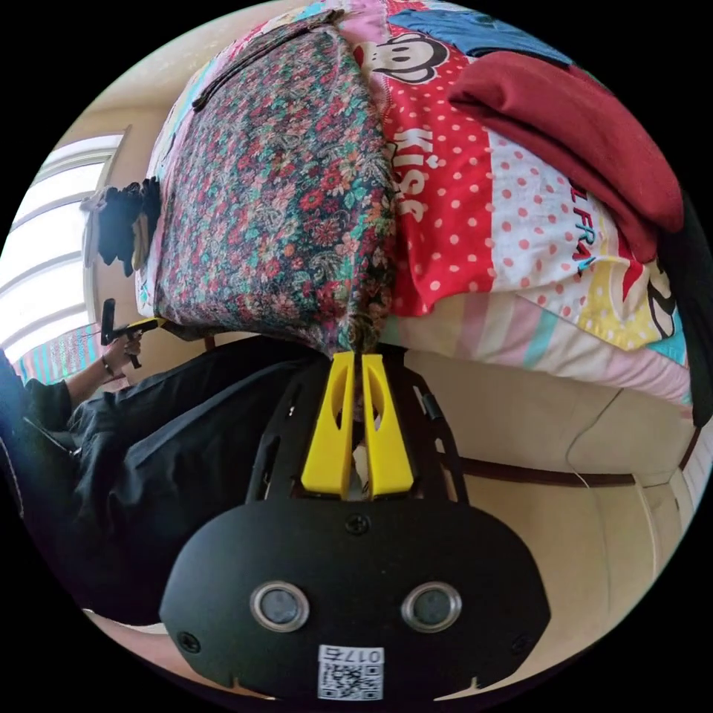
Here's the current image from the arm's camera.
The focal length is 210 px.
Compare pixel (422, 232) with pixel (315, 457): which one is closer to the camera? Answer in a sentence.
Looking at pixel (422, 232) and pixel (315, 457), the camera sits closer to pixel (315, 457).

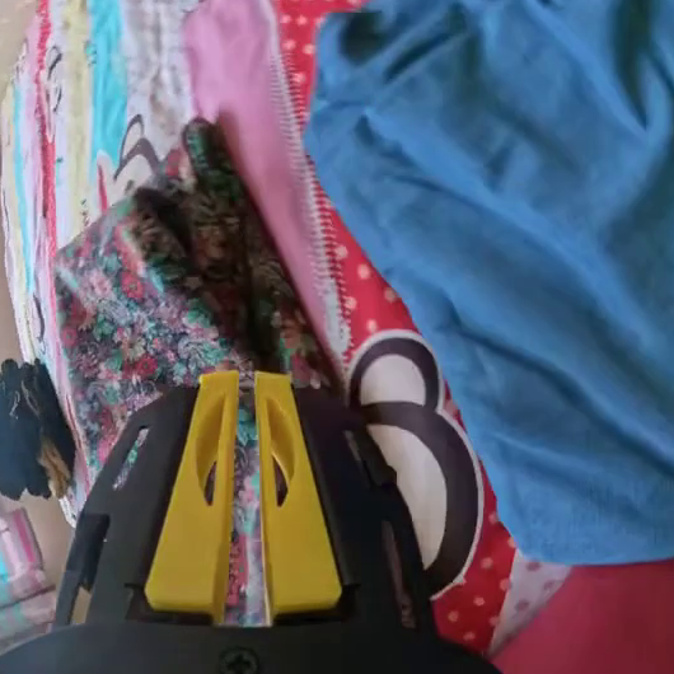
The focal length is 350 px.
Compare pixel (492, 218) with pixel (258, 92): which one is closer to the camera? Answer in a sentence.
Looking at pixel (492, 218) and pixel (258, 92), the camera sits closer to pixel (492, 218).

